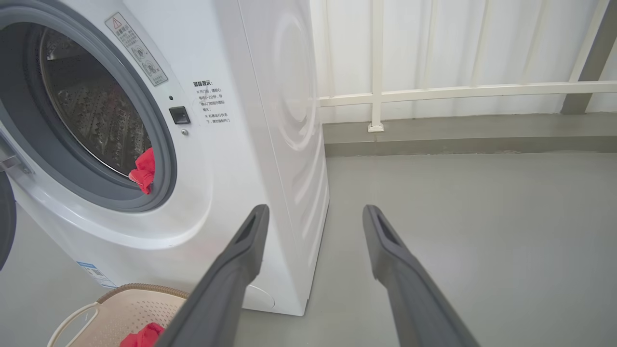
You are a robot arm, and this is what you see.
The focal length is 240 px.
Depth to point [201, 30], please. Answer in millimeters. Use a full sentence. Point [201, 30] is at a depth of 214 mm.
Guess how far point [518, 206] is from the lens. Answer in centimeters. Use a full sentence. The distance between the lens and point [518, 206] is 70.6 cm.
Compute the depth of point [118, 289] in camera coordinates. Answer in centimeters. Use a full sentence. Seen from the camera, point [118, 289] lies at a depth of 48.4 cm.
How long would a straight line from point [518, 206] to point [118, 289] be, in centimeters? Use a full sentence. From point [518, 206] to point [118, 289] it is 107.7 cm.
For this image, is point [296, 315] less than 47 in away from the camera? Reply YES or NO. YES.
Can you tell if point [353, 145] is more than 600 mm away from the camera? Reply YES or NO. YES.
